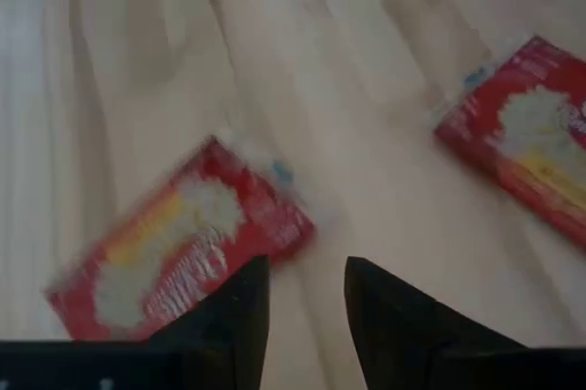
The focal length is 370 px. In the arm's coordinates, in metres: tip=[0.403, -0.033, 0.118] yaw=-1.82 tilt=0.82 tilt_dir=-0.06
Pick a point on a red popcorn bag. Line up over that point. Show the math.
Red popcorn bag: pixel (543, 125)
Spot straight below the gripper: (337, 330)
Error right in the picture ≈ 0.133 m
Error up in the picture ≈ 0.114 m
Picture right, in the arm's axes = (cos(yaw), sin(yaw)) = (cos(-1.82), sin(-1.82)) = (-0.247, -0.969)
Picture up, in the arm's axes = (-sin(yaw), cos(yaw)) = (0.969, -0.247)
Move = error right × picture right + error up × picture up = 0.133 × (-0.247, -0.969) + 0.114 × (0.969, -0.247) = (0.078, -0.157) m
New position = tip + move = (0.403, -0.033) + (0.078, -0.157) = (0.481, -0.190) m
Length of the move = √(0.078² + (-0.157)²) = 0.175 m
Already lined up (within 0.02 m)? 0.175 ≥ 0.02, so no
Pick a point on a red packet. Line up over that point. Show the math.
Red packet: pixel (216, 219)
Spot straight below the gripper: (337, 330)
Error right in the picture ≈ -0.073 m
Error up in the picture ≈ 0.068 m
Picture right, in the arm's axes = (cos(yaw), sin(yaw)) = (cos(-1.82), sin(-1.82)) = (-0.247, -0.969)
Picture up, in the arm's axes = (-sin(yaw), cos(yaw)) = (0.969, -0.247)
Move = error right × picture right + error up × picture up = -0.073 × (-0.247, -0.969) + 0.068 × (0.969, -0.247) = (0.084, 0.054) m
New position = tip + move = (0.403, -0.033) + (0.084, 0.054) = (0.487, 0.021) m
Length of the move = √(0.084² + 0.054²) = 0.100 m
Already lined up (within 0.02 m)? 0.100 ≥ 0.02, so no
